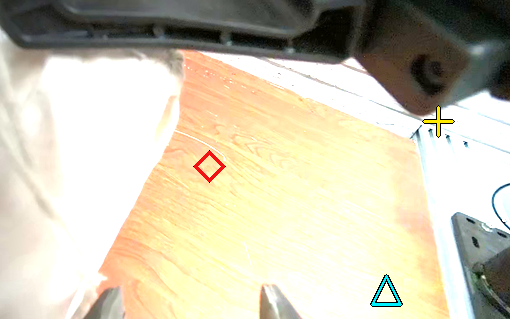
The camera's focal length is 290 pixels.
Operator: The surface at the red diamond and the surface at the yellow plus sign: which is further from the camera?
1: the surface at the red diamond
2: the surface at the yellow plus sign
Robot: 2: the surface at the yellow plus sign
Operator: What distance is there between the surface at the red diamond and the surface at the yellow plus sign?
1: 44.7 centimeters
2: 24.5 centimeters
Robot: 1: 44.7 centimeters
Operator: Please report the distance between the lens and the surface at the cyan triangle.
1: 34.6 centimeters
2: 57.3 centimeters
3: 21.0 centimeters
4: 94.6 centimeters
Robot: 1: 34.6 centimeters
